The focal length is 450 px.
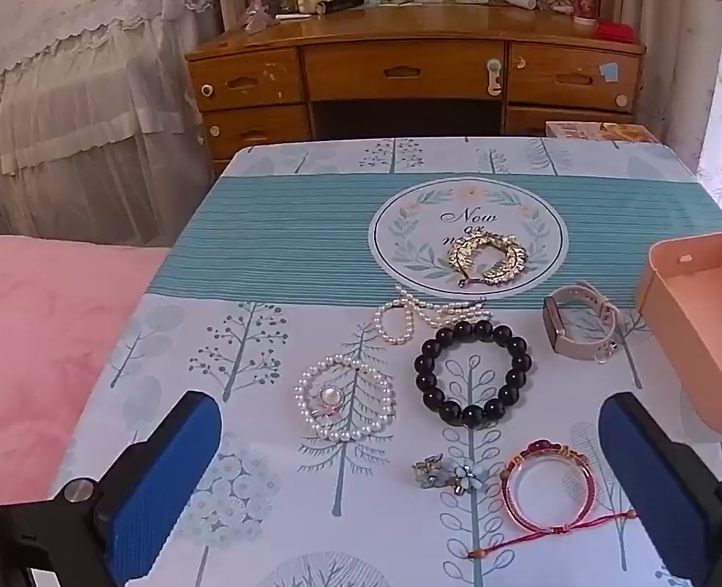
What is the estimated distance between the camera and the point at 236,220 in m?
0.514

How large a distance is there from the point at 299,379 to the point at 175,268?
216mm

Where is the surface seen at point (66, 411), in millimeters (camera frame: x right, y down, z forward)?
(-399, 164, 496)

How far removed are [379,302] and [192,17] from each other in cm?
124.5

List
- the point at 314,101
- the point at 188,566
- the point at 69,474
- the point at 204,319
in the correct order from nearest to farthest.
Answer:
the point at 188,566
the point at 69,474
the point at 204,319
the point at 314,101

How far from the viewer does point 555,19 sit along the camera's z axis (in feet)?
3.301

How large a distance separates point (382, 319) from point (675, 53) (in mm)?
949

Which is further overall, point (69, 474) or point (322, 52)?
point (322, 52)

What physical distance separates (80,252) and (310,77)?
0.695 meters

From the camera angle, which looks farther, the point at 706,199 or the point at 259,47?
the point at 259,47

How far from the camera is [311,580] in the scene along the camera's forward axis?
0.231 meters

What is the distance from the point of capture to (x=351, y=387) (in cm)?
33.1

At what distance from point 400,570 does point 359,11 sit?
1.436 m

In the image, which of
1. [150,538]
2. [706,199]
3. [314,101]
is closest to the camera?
[150,538]

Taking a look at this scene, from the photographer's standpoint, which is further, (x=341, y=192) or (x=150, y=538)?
(x=341, y=192)

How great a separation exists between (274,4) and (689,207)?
1442mm

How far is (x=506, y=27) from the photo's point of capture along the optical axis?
3.023 ft

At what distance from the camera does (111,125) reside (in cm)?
111.8

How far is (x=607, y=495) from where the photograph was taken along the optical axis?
0.236m

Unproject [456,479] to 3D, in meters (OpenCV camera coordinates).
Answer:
(0.058, 0.120, 0.264)

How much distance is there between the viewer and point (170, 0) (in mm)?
1036

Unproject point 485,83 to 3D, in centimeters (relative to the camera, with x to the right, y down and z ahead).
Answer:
(29.0, -50.0, 95.7)

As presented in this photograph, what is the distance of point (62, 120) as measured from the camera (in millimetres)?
1138
